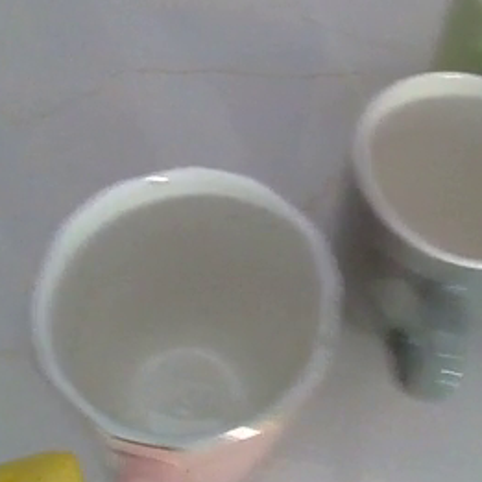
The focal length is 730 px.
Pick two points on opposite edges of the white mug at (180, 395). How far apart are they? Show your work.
Real size ≈ 7.6 cm
Edges: (37, 288), (261, 456)
Size in pixels = √((261 − 37)² + (456 − 288)²) = 280 px
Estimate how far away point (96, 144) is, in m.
0.35
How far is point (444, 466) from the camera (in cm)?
29.4
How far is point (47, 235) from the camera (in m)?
0.33
